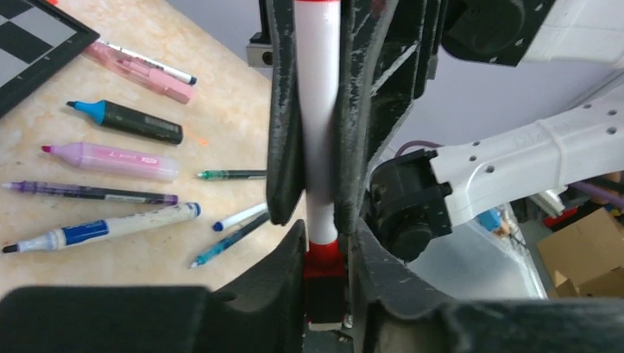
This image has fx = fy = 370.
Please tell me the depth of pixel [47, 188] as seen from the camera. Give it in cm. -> I'd estimate 27.5 centimetres.
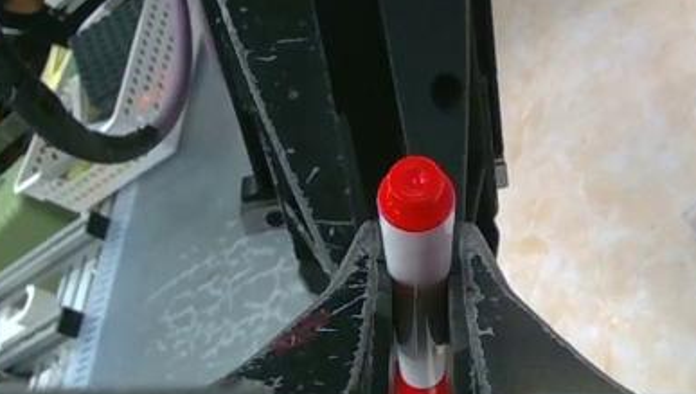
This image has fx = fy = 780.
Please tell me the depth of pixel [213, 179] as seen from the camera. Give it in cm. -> I'd estimate 80.1 centimetres.
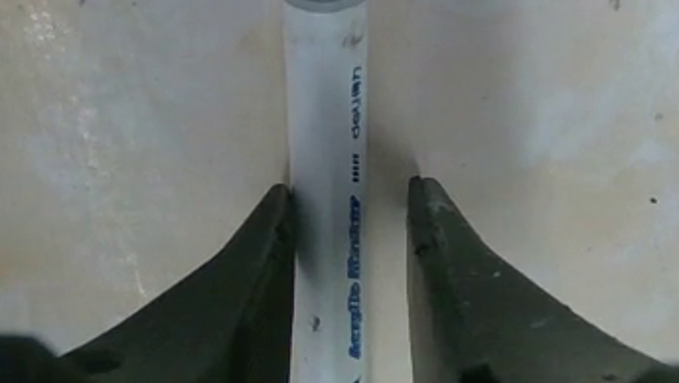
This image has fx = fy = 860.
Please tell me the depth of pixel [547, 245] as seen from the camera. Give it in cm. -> I'd estimate 15.8 centimetres.
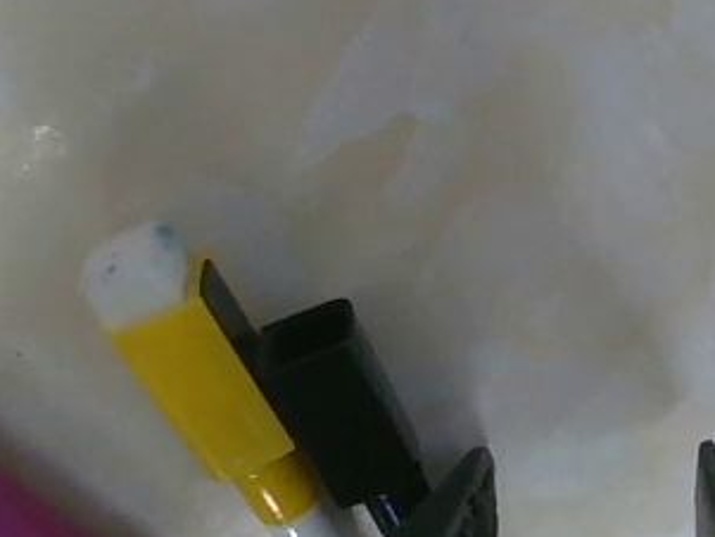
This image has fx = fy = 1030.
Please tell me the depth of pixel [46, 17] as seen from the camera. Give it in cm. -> I'd estimate 12.3 centimetres.
